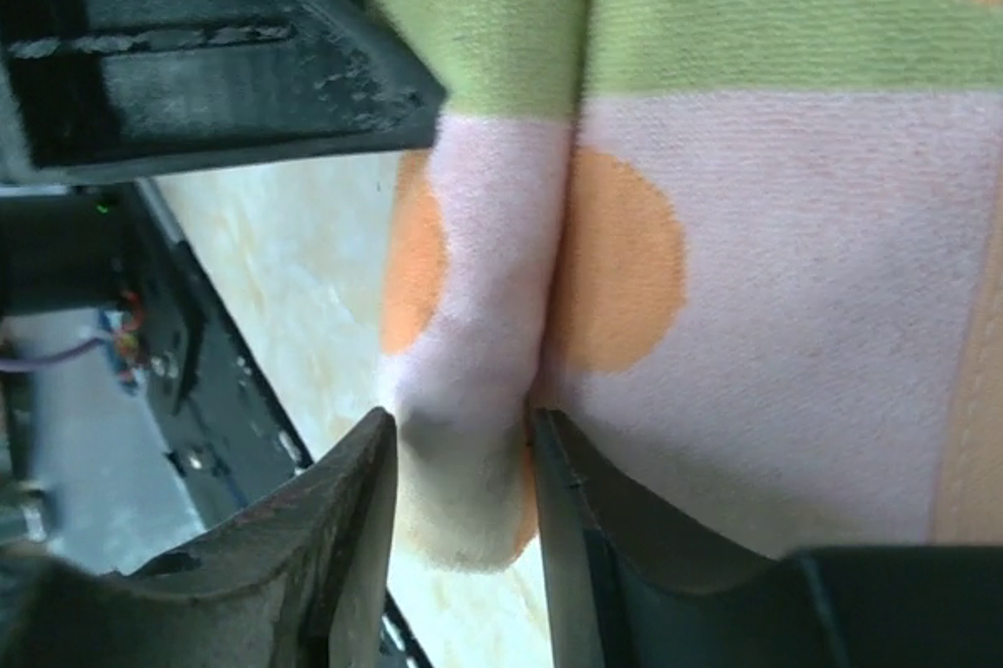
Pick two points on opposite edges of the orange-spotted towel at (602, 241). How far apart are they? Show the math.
Actual size ≈ 9.6 cm
Edge pixels: (392, 241), (985, 241)
Apparent size = 985 − 392 = 593 px
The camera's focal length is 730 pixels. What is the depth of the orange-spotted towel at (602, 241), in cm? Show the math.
Distance = focal length × actual size / apparent size = 730 × 9.6 / 593 = 11.8 cm
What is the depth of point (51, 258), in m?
0.356
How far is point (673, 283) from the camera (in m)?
0.122
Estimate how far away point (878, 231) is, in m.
0.098
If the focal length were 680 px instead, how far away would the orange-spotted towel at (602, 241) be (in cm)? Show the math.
Distance = focal length × actual size / apparent size = 680 × 9.6 / 593 = 11.0 cm
